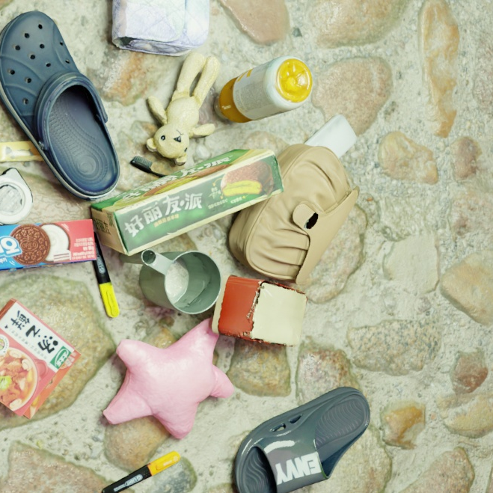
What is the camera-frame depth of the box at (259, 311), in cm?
97.0
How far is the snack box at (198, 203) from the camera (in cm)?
92.4
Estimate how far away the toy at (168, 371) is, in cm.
96.1
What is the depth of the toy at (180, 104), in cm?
95.6
